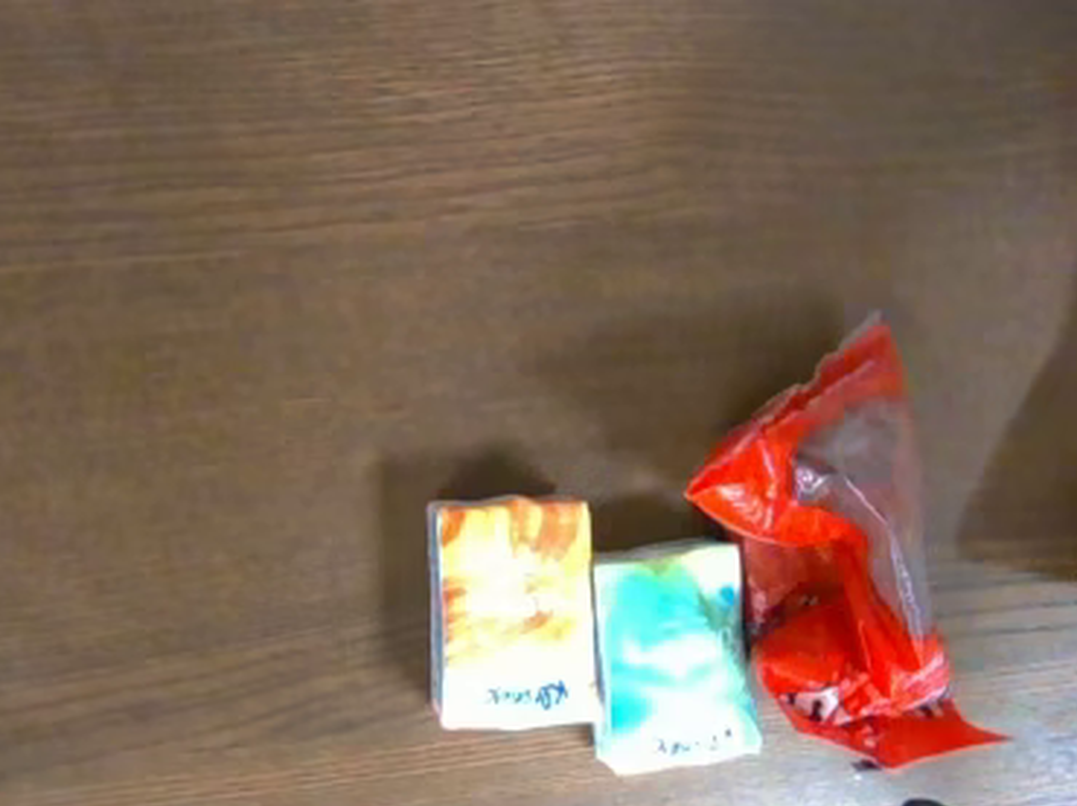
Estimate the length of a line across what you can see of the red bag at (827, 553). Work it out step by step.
Actual size ≈ 13.2 cm
Opposite edges: (784, 393), (884, 767)
Size in pixels = √((884 − 784)² + (767 − 393)²) = 387 px
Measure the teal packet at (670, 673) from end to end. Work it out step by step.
Actual size ≈ 7.3 cm
Opposite edges: (657, 549), (681, 763)
Size in pixels = √((681 − 657)² + (763 − 549)²) = 215 px
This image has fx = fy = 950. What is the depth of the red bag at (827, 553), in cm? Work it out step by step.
Distance from the camera = focal length × actual size / size in pixels = 950 × 13.2 / 387 = 32.4 cm
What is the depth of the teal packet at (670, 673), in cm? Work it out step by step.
Distance from the camera = focal length × actual size / size in pixels = 950 × 7.3 / 215 = 32.3 cm
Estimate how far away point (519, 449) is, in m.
0.340
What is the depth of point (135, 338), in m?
0.325
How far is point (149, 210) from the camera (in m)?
0.324
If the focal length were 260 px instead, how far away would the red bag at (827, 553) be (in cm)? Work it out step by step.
Distance from the camera = focal length × actual size / size in pixels = 260 × 13.2 / 387 = 8.9 cm
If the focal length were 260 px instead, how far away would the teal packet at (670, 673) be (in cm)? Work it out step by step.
Distance from the camera = focal length × actual size / size in pixels = 260 × 7.3 / 215 = 8.8 cm
